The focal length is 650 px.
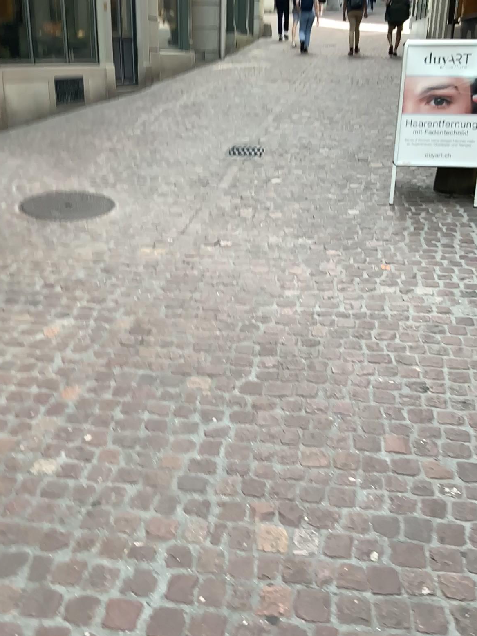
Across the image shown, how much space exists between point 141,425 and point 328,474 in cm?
76

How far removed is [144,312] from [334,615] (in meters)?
2.06

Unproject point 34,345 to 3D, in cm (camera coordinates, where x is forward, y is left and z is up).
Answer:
(314, 98, -13)

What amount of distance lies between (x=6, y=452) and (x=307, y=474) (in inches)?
43.6

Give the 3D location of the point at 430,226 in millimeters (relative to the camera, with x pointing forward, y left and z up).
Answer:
(4616, -1346, 647)

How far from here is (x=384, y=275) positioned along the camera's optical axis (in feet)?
12.6

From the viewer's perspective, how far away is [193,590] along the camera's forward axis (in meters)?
1.84

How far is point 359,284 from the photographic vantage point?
3735 mm

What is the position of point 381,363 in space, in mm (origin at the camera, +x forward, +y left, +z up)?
(2943, -638, -206)

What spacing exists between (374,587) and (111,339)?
1.81 m

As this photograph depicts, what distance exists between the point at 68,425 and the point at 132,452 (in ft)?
1.07

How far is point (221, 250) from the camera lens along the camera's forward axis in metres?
4.31

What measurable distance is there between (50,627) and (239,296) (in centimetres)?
218

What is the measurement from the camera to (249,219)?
16.0 feet

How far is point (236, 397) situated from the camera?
8.97 ft

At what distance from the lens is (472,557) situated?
1938mm

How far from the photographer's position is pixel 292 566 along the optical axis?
191cm

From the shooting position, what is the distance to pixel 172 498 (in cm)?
219
